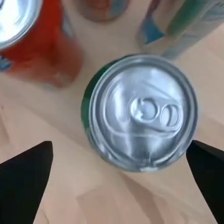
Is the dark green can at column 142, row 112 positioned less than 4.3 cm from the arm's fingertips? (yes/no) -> Yes
